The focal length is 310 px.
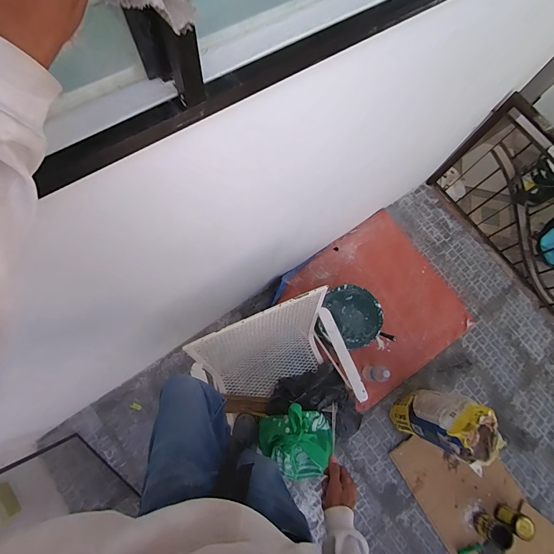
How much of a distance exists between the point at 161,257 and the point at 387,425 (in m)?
1.47

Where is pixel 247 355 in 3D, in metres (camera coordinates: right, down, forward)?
(-0.124, 0.326, 1.310)

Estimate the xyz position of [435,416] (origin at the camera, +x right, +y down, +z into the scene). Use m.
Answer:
(0.658, 0.579, 1.305)

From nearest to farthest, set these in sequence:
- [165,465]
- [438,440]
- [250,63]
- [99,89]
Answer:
[99,89], [250,63], [165,465], [438,440]

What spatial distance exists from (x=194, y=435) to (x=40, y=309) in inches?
40.17

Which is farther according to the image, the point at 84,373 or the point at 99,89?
the point at 84,373

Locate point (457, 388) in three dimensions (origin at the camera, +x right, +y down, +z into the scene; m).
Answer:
(1.002, 0.617, 1.737)

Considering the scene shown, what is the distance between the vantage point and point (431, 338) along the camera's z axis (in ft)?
5.89

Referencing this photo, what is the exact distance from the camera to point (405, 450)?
1617mm

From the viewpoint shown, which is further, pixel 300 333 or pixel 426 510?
pixel 426 510

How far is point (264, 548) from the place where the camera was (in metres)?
0.48

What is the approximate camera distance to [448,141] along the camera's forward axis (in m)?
1.59

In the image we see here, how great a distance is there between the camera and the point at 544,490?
5.419 feet

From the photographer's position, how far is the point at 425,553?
1509mm

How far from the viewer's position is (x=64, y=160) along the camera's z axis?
35.7 centimetres

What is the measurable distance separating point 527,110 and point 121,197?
185.8cm

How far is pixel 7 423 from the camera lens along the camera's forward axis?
1341mm

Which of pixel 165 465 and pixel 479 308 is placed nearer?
pixel 165 465

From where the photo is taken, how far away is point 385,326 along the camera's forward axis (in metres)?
1.84

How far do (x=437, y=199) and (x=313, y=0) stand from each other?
1874 mm

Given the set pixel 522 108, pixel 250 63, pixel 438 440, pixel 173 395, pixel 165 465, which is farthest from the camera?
pixel 522 108

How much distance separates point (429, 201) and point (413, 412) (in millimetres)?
1289

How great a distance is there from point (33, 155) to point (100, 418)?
165.9cm
